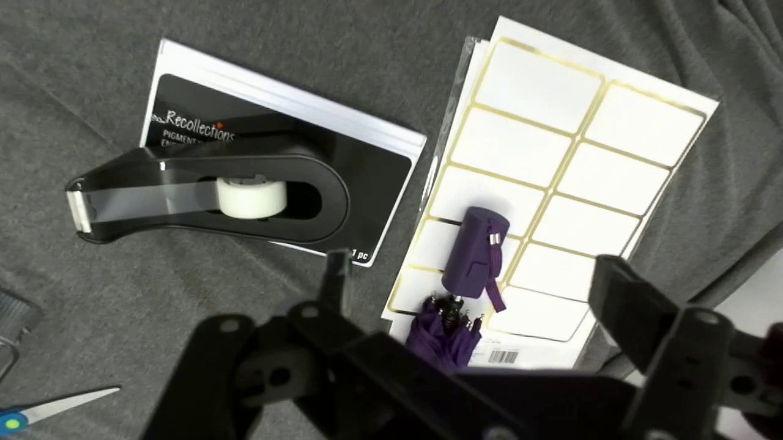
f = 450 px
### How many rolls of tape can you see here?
There is one roll of tape.

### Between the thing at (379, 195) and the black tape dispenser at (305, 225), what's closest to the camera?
black tape dispenser

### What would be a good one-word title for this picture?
Stationery

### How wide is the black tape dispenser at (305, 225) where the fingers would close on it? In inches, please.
2.4

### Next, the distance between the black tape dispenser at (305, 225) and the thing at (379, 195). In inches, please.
3.5

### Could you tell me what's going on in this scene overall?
Assorted items are laid out on a dark grey cloth, seen from above with black gripper parts in the foreground. A tape dispenser rests over a black and white package, and a purple folding umbrella lies on sheets of white labels with gold borders. Part of a pair of scissors shows at the lower left.

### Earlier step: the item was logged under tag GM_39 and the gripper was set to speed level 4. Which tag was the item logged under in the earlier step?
The item was logged under tag GM_39.

